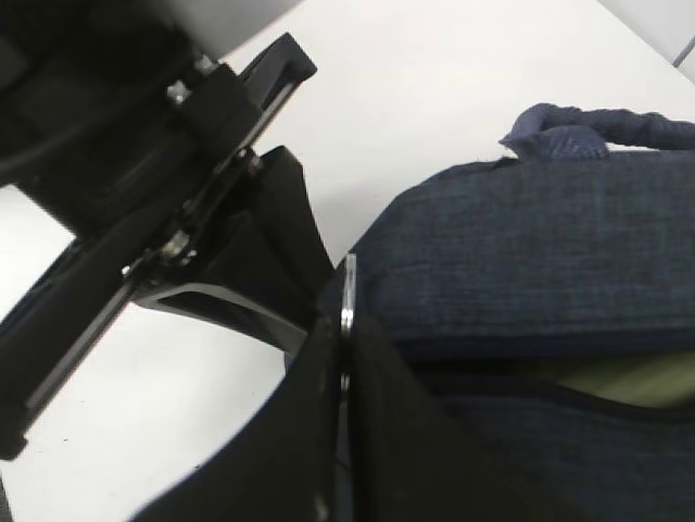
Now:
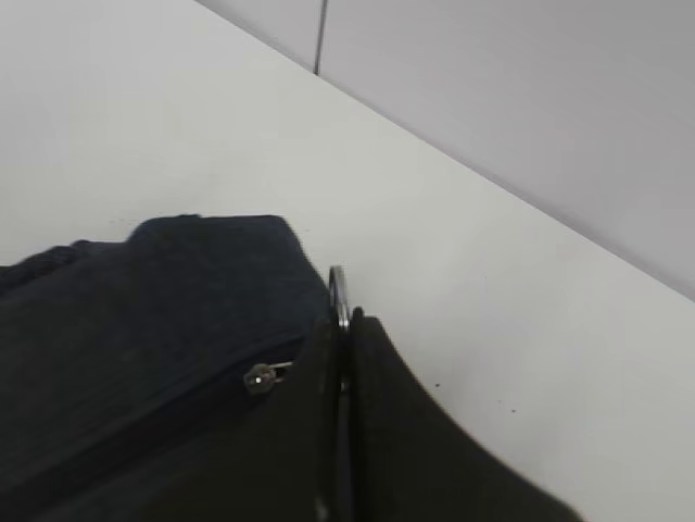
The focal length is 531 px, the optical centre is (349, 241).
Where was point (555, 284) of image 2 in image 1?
out of view
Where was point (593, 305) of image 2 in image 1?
out of view
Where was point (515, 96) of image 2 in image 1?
out of view
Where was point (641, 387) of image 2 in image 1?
out of view
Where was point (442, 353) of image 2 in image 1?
out of view
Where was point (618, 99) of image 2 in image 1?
out of view
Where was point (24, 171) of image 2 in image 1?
[428, 99]
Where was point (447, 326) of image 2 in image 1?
out of view
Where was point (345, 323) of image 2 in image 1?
on the gripper
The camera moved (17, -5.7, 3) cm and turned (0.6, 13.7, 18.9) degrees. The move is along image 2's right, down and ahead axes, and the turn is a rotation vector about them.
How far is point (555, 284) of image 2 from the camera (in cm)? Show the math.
Same point in image 1: out of view, so can't triangulate
Estimated depth ~ 41.5 cm
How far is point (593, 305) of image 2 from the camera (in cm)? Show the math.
Same point in image 1: out of view, so can't triangulate
Estimated depth ~ 40.6 cm
